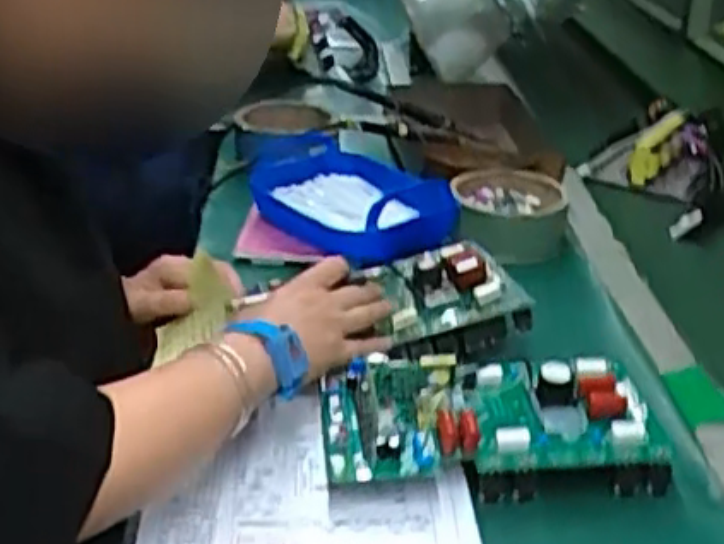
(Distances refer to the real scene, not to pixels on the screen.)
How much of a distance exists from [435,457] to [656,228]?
514mm

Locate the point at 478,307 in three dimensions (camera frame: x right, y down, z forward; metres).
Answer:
(0.095, 0.029, 0.819)

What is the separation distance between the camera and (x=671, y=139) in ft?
4.010

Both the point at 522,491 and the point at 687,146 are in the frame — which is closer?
the point at 522,491

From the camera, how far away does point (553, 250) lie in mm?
1035

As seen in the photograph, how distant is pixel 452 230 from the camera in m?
0.976

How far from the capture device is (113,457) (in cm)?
55.5

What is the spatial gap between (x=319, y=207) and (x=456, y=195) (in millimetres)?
143

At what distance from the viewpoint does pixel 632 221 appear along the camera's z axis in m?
1.079

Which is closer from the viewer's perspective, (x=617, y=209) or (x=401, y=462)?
(x=401, y=462)

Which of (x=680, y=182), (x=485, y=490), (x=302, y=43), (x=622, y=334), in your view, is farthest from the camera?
(x=302, y=43)

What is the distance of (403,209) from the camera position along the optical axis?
951 millimetres

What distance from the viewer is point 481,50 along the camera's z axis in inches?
56.08

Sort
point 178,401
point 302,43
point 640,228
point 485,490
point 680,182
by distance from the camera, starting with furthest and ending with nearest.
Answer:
point 302,43 → point 680,182 → point 640,228 → point 485,490 → point 178,401

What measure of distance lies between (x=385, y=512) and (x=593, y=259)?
47.3 cm

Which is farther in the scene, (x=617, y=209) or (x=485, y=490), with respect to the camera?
(x=617, y=209)

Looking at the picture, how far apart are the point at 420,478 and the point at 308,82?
2.598 feet

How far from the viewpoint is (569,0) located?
4.553ft

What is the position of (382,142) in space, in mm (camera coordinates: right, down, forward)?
(23, -144, 1118)

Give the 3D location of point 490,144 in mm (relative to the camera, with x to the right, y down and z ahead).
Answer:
(144, -143, 1125)

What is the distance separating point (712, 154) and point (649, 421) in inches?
21.46

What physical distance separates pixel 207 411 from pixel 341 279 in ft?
0.616

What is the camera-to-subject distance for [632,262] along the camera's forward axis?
3.429 feet
